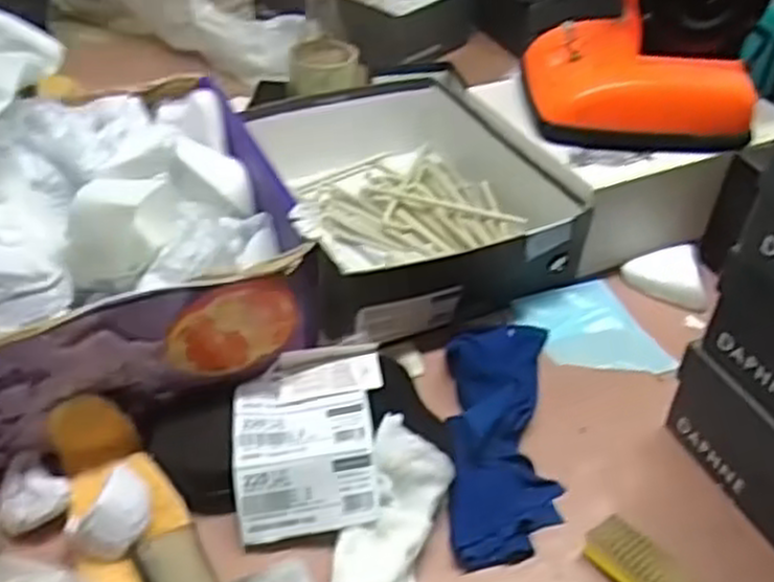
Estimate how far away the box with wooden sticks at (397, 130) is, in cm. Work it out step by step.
Edge pixels: (244, 114), (573, 278)
Real span ≈ 37.3 cm
Apparent span = √((573 - 244)² + (278 - 114)²) = 368 px
Focal length ≈ 830 px
Depth = focal length · real span / apparent span = 830 · 37.3 / 368 = 84.1 cm
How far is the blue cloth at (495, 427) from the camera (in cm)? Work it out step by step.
Edge pixels: (502, 325), (506, 564)
Real span ≈ 19.0 cm
Apparent span = √((506 - 502)² + (564 - 325)²) = 239 px
Depth = focal length · real span / apparent span = 830 · 19.0 / 239 = 66.0 cm
